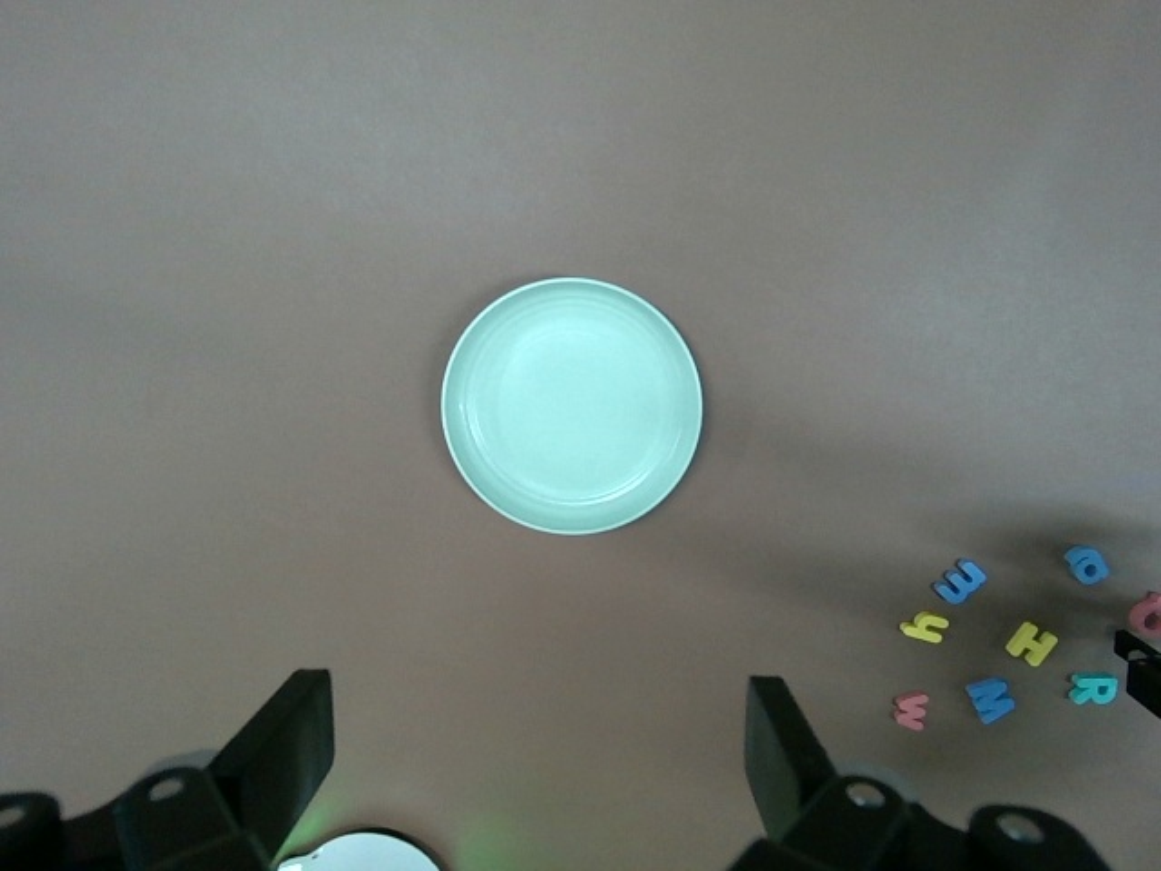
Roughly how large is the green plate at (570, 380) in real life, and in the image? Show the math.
Actual span ≈ 19.8 cm
Edge pixels: (455, 348), (687, 464)
Apparent span = √((687 − 455)² + (464 − 348)²) = 259 px
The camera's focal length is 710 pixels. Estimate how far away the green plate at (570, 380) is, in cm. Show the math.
Depth = focal length × actual span / apparent span = 710 × 19.8 / 259 = 54.3 cm
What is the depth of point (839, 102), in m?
0.505
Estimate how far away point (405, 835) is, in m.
0.663
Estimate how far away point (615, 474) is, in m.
0.568
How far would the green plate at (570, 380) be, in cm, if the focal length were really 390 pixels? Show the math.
Depth = focal length × actual span / apparent span = 390 × 19.8 / 259 = 29.8 cm
